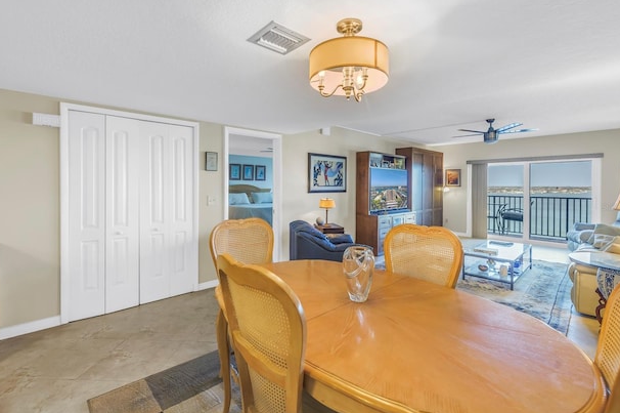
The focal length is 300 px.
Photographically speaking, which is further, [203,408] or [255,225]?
[255,225]

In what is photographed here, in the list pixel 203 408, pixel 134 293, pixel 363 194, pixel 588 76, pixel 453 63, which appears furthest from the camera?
pixel 363 194

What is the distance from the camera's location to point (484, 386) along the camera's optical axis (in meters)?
0.80

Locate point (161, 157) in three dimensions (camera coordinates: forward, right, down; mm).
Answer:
(3564, -1755, -580)

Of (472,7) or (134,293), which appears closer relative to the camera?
(472,7)

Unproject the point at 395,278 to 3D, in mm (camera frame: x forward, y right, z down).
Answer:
(1810, 514, 430)

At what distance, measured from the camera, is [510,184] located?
7.27m

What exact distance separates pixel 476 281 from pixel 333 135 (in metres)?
3.30

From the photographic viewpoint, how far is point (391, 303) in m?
1.41

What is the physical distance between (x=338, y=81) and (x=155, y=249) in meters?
2.83

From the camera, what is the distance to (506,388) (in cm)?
79

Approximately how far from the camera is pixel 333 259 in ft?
12.1

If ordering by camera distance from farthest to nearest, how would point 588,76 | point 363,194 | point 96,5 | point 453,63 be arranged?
1. point 363,194
2. point 588,76
3. point 453,63
4. point 96,5

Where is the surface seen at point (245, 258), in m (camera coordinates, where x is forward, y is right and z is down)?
(2.26, -0.49, 0.39)

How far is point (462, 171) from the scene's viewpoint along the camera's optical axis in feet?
25.0

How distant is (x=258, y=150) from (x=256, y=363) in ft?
23.7

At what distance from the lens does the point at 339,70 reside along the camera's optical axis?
76.9 inches

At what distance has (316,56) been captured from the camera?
167cm

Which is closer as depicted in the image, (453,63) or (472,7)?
(472,7)

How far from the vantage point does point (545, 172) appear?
266 inches

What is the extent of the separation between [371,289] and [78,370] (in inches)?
87.7

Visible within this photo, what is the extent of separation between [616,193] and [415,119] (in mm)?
4413

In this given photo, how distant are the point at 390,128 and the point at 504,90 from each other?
2.47m
